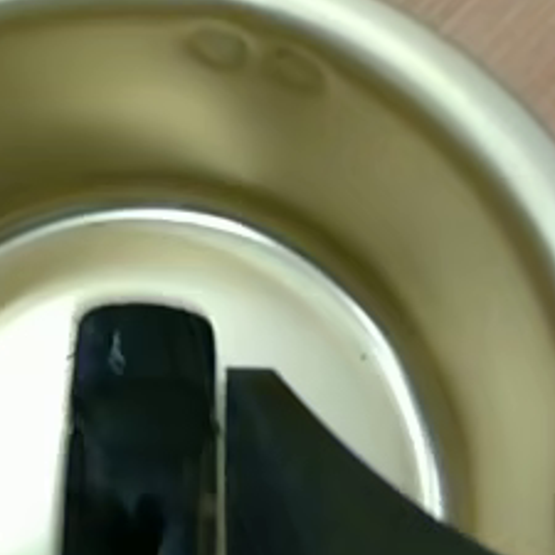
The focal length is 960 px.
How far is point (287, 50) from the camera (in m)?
0.148
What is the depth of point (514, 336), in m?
0.129
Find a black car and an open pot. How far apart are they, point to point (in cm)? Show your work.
Black car: at (139, 509), depth ≈ 11.1 cm
Open pot: at (460, 186), depth ≈ 13.4 cm
Offset in the image plane ≈ 5.7 cm
Depth offset = 13.4 - 11.1 = 2.3 cm
Straight-line distance = √(offset in the image plane² + depth offset²) = √(5.7² + 2.3²) = 6.1 cm
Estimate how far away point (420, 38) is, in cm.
14.4
